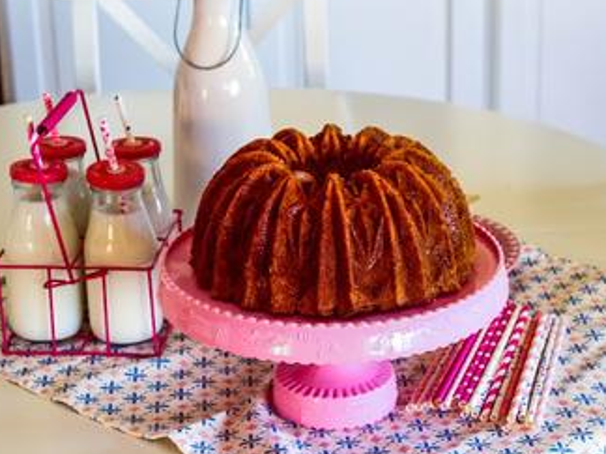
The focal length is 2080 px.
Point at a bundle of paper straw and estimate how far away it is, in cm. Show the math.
Pixel: (496, 370)
Edges: (410, 410), (562, 335)
Span in the image = √((562 − 410)² + (410 − 335)²) = 169 px
True span ≈ 14.9 cm
Depth = focal length × true span ÷ span in the image = 2080 × 14.9 ÷ 169 = 183.4 cm
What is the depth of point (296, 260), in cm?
170.6
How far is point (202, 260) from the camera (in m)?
1.764
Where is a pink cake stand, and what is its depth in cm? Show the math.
Pixel: (333, 348)
Edges: (180, 329), (502, 307)
Span in the image = √((502 − 180)² + (329 − 307)²) = 323 px
True span ≈ 26.8 cm
Depth = focal length × true span ÷ span in the image = 2080 × 26.8 ÷ 323 = 172.6 cm
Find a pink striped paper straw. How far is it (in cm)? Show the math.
Pixel: (505, 361)
Edges: (481, 419), (526, 307)
Span in the image = √((526 − 481)² + (419 − 307)²) = 121 px
True span ≈ 11.0 cm
Depth = focal length × true span ÷ span in the image = 2080 × 11.0 ÷ 121 = 189.1 cm
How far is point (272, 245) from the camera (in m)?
1.708
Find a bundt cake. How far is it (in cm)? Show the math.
Pixel: (333, 227)
Edges: (195, 230), (468, 223)
Span in the image = √((468 − 195)² + (230 − 223)²) = 273 px
True span ≈ 22.6 cm
Depth = focal length × true span ÷ span in the image = 2080 × 22.6 ÷ 273 = 172.2 cm
